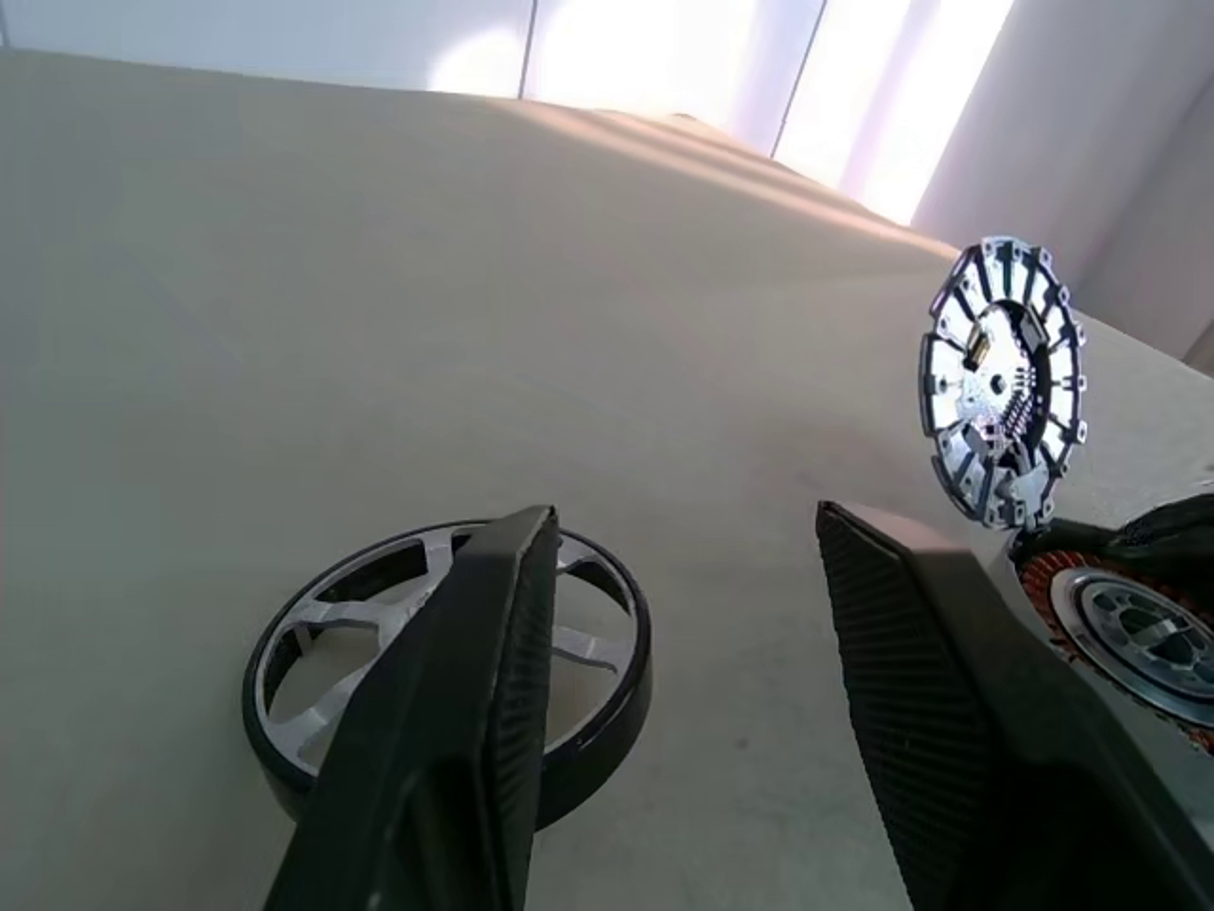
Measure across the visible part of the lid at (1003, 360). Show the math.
Physical span ≈ 9.2 cm
Opposite edges: (1003, 238), (1003, 528)
Apparent span = 528 - 238 = 290 px
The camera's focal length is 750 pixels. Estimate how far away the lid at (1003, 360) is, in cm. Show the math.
Distance = focal length × physical span / apparent span = 750 × 9.2 / 290 = 23.8 cm
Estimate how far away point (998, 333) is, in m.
0.241
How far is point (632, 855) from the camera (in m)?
0.160
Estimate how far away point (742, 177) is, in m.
0.762
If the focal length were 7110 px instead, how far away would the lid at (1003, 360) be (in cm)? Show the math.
Distance = focal length × physical span / apparent span = 7110 × 9.2 / 290 = 225.6 cm
